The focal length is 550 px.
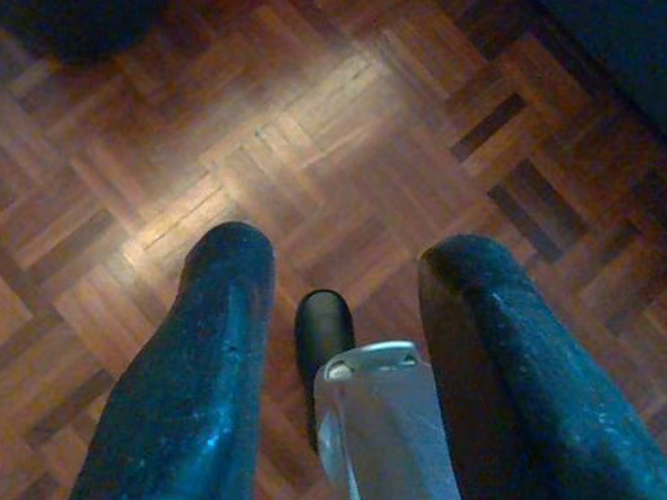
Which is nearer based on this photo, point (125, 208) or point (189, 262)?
point (189, 262)

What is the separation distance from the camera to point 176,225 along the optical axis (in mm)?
653

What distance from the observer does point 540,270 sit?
702 mm

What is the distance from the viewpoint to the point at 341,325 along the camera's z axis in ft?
2.113

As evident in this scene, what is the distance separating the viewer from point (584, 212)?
27.96 inches

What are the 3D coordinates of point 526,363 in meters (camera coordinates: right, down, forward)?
(0.022, 0.013, 0.065)

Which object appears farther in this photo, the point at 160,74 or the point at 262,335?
the point at 160,74

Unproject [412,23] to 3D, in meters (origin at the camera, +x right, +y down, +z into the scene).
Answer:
(0.104, -0.300, 0.711)

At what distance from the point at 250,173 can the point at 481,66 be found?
0.336 metres

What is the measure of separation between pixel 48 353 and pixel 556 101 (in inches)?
28.02

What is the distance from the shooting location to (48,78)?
2.155 feet

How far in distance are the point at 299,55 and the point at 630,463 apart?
0.695m

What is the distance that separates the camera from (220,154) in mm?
667

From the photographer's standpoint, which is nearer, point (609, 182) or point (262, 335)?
point (262, 335)

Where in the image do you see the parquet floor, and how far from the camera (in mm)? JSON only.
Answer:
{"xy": [279, 150], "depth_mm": 675}

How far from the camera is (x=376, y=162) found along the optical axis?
68.7cm

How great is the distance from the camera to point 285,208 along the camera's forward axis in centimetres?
66.9

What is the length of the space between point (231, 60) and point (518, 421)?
2.258 ft
